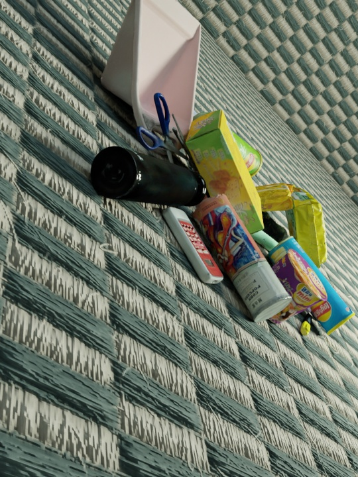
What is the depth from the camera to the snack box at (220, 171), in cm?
114.9
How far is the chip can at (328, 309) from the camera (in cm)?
126.3
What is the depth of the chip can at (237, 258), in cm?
100.1
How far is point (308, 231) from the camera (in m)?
1.409
